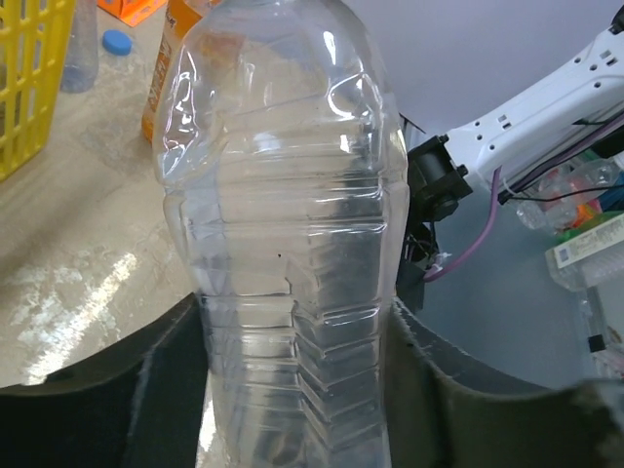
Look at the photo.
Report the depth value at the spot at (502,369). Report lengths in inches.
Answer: 21.3 in
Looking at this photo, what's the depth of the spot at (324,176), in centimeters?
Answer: 11.6 cm
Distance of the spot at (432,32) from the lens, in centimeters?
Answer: 62.7 cm
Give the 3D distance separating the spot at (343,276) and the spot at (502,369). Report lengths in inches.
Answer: 20.7 in
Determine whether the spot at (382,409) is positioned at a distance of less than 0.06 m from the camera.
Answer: no
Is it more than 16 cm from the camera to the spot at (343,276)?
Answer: no
